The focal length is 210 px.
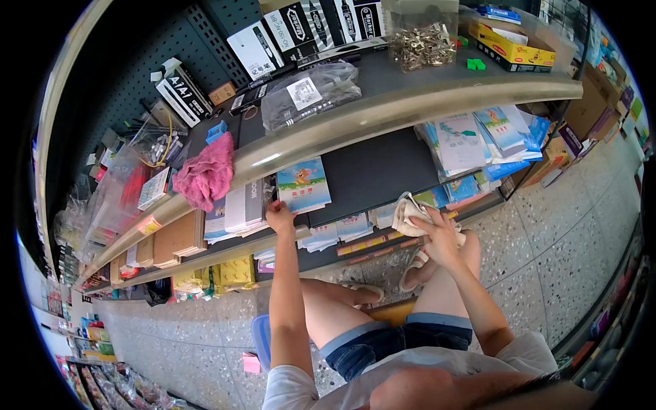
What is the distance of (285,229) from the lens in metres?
0.483

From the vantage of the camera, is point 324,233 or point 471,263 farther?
point 324,233

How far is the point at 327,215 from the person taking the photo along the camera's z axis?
57.9 centimetres

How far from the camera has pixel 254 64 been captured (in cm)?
33.9

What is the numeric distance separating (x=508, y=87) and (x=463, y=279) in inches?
15.02

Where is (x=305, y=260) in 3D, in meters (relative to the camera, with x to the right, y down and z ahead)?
(-0.149, 0.247, 0.958)

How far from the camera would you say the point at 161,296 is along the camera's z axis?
98.6 cm

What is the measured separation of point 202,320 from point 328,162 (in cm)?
144.6

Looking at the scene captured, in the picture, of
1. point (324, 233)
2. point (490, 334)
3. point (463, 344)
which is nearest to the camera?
point (490, 334)

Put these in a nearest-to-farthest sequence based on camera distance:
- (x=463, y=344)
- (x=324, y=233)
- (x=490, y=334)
(x=490, y=334)
(x=463, y=344)
(x=324, y=233)

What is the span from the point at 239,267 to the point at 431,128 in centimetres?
106.9

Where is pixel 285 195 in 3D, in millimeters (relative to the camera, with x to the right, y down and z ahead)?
(-148, -36, 587)

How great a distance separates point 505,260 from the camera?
2.940 feet

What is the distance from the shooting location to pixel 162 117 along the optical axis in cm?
33.2

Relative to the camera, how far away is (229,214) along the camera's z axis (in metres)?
0.567

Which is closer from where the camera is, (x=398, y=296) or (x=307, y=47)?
(x=307, y=47)

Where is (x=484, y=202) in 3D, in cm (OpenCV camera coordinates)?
(75.1, -3.1, 88.8)

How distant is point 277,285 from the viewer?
0.408 m

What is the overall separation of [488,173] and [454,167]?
12.4 cm

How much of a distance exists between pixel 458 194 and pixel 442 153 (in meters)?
0.461

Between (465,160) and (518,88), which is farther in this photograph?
(465,160)

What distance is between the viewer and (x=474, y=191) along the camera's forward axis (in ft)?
2.874

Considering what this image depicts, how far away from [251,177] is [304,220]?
1.029 feet
